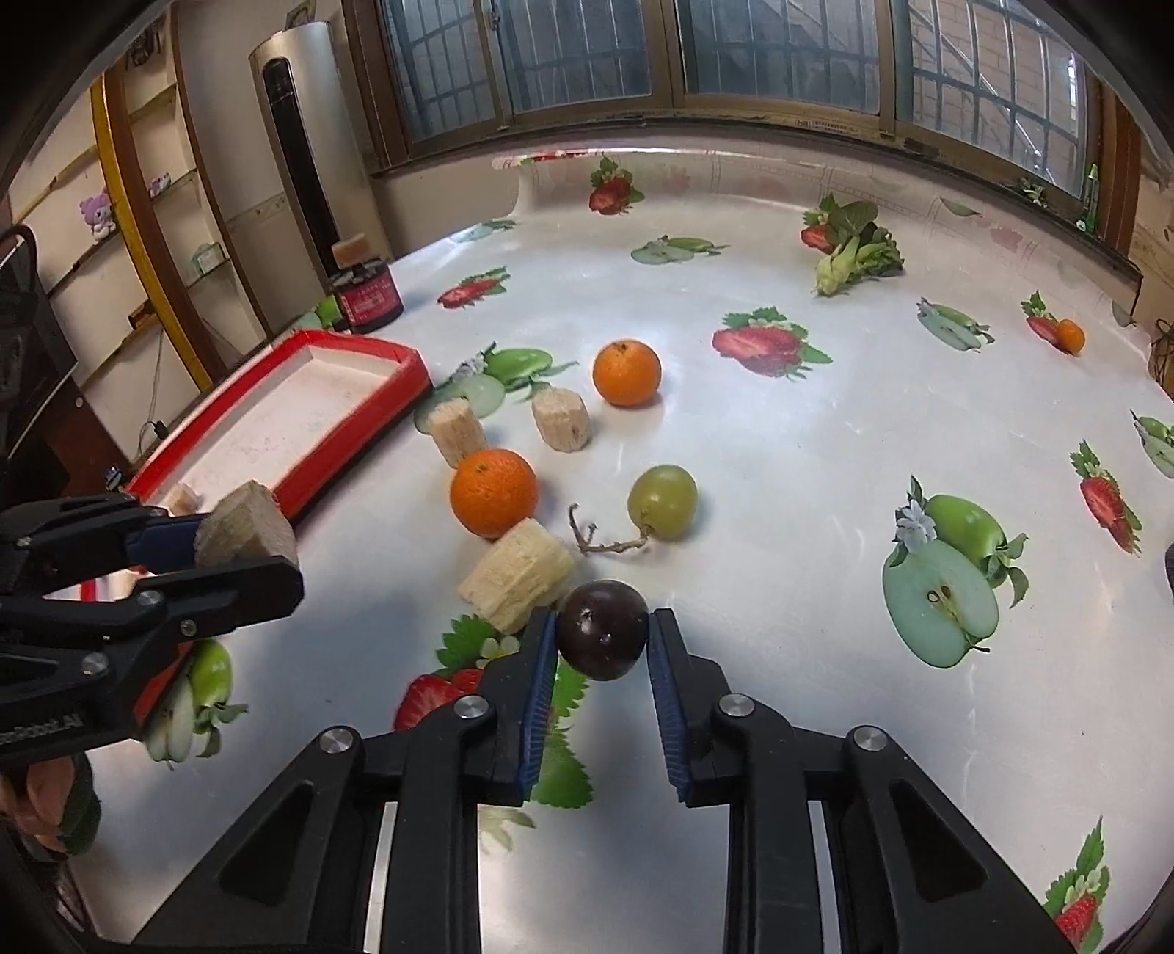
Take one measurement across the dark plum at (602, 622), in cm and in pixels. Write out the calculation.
Actual size ≈ 2.8 cm
Endpoints: (602, 580), (602, 681)
Apparent size = 681 − 580 = 101 px
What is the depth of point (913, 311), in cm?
28.0
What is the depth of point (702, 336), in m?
0.269
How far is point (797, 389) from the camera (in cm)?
22.5
